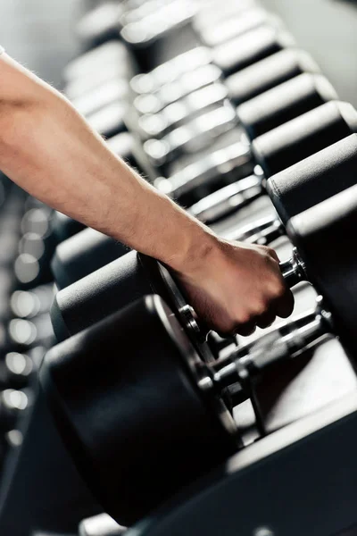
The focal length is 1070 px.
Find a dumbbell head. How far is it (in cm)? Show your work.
Position in the image: (136, 409)
Edges: (108, 318), (165, 498)
Span in the image = sqrt((165 - 108)**2 + (498 - 318)**2) = 189 px
Real span ~ 16.0 cm
Distance = focal length * real span / span in the image = 1070 * 16.0 / 189 = 90.6 cm
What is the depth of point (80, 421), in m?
0.91
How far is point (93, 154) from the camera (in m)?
0.98
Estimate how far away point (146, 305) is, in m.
0.92
